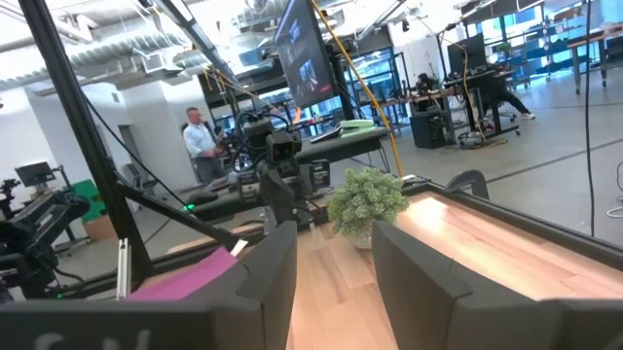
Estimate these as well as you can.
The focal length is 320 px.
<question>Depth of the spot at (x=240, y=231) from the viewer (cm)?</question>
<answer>Depth: 85.7 cm.</answer>
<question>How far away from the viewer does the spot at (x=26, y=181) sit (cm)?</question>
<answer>It's 351.3 cm away.</answer>
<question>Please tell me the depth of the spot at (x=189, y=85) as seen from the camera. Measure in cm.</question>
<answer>It's 481.9 cm away.</answer>
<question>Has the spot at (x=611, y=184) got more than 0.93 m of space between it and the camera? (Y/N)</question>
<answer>Y</answer>
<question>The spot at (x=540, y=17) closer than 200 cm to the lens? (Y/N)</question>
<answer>N</answer>
